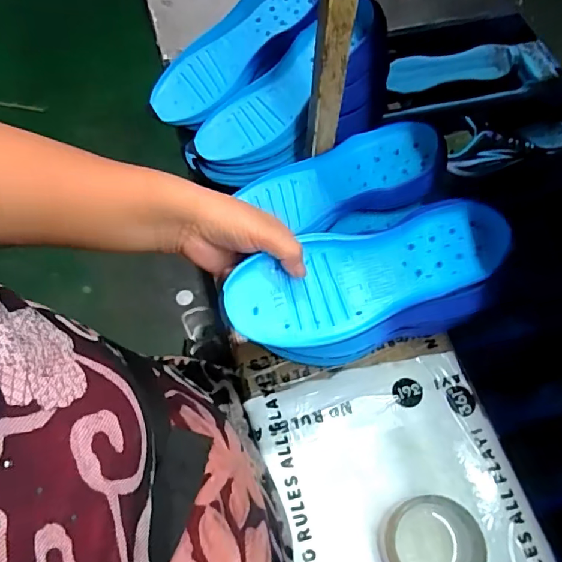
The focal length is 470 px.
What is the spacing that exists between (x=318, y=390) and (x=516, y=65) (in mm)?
732

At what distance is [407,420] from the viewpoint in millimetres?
494

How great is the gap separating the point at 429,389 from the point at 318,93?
12.99 inches

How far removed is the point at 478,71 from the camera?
2.859 feet

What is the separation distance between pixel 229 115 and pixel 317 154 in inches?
5.47

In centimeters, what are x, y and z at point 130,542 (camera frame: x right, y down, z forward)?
(-7.2, 12.5, 22.3)

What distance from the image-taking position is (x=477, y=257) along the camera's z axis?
430 mm

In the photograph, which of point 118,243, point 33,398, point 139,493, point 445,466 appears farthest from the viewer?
point 445,466

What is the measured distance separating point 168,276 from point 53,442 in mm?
1148

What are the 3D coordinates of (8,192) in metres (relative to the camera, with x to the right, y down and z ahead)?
(-0.203, -0.066, 0.358)

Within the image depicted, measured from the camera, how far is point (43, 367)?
0.22 m

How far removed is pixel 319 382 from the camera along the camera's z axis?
51.6 cm

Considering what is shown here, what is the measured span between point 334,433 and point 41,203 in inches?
13.73

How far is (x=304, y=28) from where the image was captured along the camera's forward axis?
0.56 meters

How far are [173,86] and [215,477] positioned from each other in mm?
504

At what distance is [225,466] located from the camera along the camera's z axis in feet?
1.12

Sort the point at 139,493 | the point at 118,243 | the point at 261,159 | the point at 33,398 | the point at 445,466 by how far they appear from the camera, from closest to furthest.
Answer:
the point at 33,398 < the point at 139,493 < the point at 118,243 < the point at 445,466 < the point at 261,159

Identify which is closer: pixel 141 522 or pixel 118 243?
pixel 141 522

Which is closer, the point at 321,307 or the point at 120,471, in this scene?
the point at 120,471

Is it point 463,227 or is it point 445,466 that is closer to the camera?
point 463,227

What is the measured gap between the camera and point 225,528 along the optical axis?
31.1 cm

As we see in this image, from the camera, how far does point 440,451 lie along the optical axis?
478 mm

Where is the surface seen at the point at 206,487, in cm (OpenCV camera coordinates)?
(-5.1, 14.1, 31.9)
